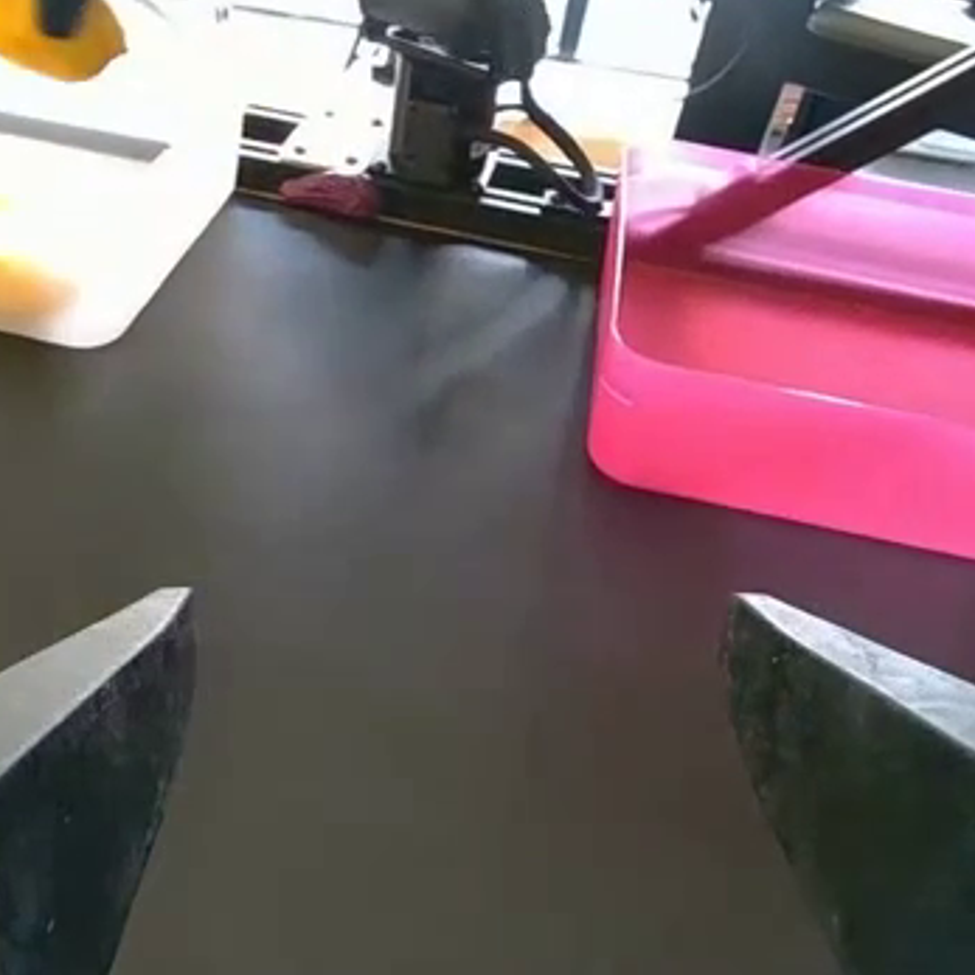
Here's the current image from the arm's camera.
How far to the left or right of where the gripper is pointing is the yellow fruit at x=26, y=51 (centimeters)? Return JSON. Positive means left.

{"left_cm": 13.9}

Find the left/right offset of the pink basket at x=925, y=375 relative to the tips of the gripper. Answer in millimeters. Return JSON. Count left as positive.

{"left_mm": -254}

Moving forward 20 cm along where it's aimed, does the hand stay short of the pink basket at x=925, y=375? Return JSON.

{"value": true}

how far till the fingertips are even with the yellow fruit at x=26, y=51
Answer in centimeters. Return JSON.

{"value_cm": 26.7}

